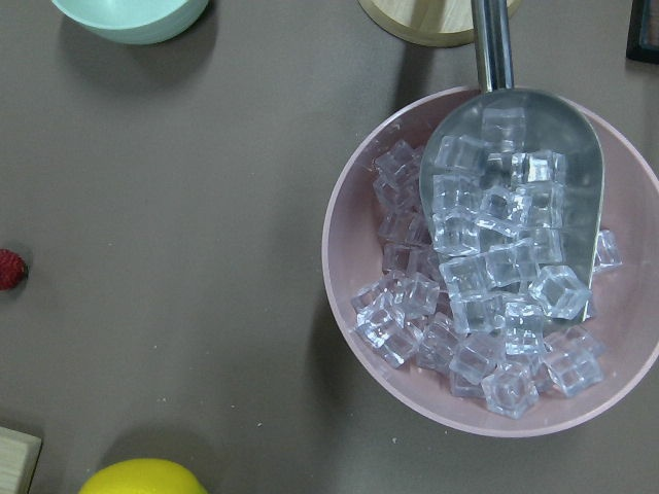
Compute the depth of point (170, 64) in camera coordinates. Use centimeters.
39.8 centimetres
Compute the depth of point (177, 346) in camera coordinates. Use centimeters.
36.0 centimetres
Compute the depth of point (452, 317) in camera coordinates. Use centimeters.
30.3 centimetres
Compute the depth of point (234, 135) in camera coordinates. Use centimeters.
38.6 centimetres
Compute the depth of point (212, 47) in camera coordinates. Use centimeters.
39.9 centimetres
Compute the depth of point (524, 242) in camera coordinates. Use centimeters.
27.3 centimetres
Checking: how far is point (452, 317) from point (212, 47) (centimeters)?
29.2 centimetres
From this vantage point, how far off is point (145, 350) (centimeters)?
36.0 centimetres
